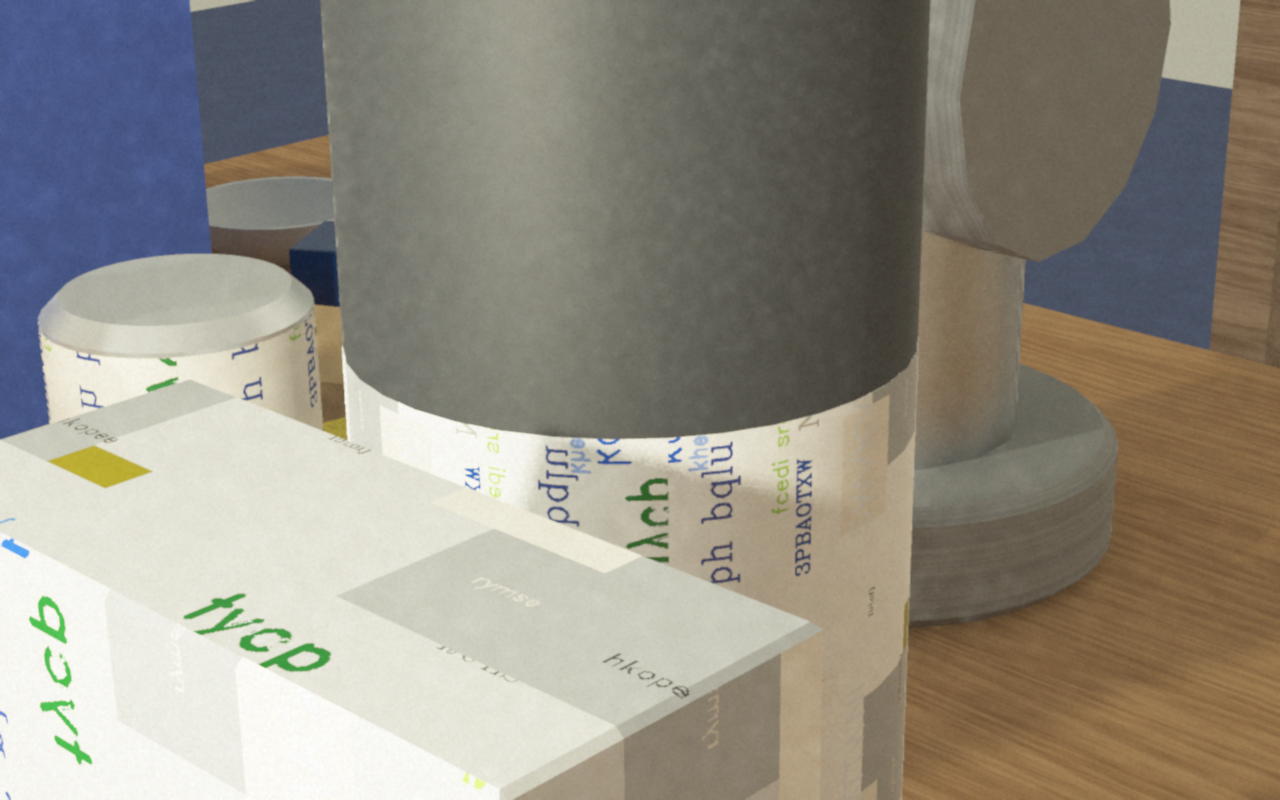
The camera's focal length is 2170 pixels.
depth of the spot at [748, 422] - 11.6 inches
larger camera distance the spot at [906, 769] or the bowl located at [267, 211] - the bowl located at [267, 211]
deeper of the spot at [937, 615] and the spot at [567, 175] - the spot at [937, 615]
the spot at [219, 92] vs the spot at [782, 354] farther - the spot at [219, 92]
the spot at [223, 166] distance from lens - 40.5 inches
